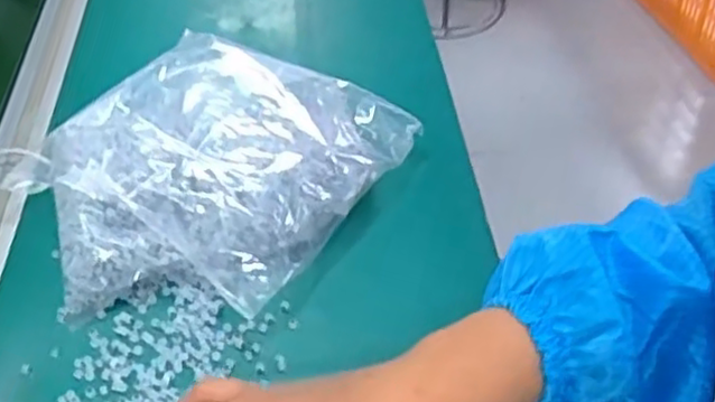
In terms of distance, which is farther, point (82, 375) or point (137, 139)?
point (137, 139)

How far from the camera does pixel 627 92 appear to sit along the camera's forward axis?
173.8 centimetres

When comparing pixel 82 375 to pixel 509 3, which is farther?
pixel 509 3

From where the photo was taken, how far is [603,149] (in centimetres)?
169.5

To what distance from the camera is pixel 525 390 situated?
0.328 meters

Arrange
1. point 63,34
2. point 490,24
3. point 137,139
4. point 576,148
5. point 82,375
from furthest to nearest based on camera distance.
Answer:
1. point 490,24
2. point 576,148
3. point 63,34
4. point 137,139
5. point 82,375

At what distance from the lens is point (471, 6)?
2.018m

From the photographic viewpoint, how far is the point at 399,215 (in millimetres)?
512

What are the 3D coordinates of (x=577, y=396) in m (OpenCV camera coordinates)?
(0.099, 0.088, 0.344)

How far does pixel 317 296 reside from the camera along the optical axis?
46.2 centimetres

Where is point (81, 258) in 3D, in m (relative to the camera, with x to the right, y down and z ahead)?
(-0.158, 0.033, 0.447)

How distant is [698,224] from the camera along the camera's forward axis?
364 mm

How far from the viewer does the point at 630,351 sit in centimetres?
33.0

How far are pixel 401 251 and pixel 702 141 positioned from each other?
1.455m

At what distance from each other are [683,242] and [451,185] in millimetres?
196

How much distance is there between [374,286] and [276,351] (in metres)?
0.078

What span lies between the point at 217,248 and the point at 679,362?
0.858 ft

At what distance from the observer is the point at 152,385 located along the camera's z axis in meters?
0.413

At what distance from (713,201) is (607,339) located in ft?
0.333

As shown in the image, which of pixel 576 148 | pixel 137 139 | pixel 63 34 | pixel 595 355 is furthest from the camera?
pixel 576 148

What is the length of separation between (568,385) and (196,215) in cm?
23.9

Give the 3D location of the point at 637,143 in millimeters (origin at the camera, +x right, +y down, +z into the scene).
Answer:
(628, -128, 1709)
